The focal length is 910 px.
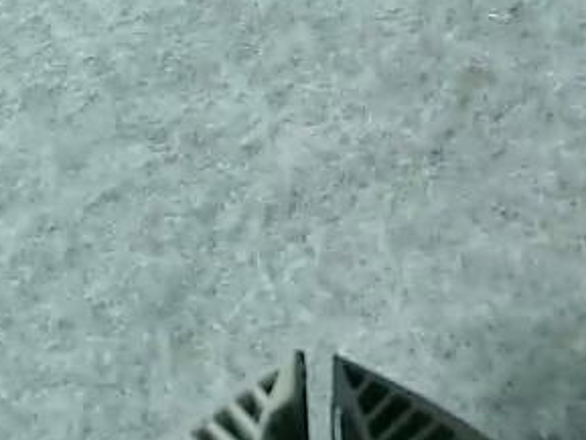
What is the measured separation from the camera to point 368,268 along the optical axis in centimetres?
21.8

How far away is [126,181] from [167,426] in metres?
0.074

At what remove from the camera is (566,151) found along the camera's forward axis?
0.218 metres

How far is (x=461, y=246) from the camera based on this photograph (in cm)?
21.3

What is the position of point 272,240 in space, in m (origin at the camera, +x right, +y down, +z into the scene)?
(-0.005, 0.005, 0.232)

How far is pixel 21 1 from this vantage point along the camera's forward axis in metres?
0.315

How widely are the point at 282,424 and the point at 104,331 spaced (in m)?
0.128

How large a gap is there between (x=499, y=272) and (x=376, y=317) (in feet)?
0.100

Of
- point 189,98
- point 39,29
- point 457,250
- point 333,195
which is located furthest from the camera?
point 39,29

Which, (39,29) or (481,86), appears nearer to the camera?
(481,86)

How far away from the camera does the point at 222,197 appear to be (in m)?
0.244

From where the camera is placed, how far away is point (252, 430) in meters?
0.109

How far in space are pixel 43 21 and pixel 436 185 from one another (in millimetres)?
151

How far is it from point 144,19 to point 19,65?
4.2 cm

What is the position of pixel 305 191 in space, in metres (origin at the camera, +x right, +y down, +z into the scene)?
(0.003, -0.007, 0.237)

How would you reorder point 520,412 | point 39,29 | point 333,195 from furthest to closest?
point 39,29, point 333,195, point 520,412

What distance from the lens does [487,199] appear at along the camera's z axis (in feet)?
0.714

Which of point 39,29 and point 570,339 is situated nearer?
point 570,339

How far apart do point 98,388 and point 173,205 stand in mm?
51

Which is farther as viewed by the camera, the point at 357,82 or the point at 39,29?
the point at 39,29

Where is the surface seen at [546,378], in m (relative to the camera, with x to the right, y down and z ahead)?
(0.054, 0.034, 0.190)

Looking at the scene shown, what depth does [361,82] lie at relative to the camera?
25.1cm

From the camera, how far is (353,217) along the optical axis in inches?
8.95
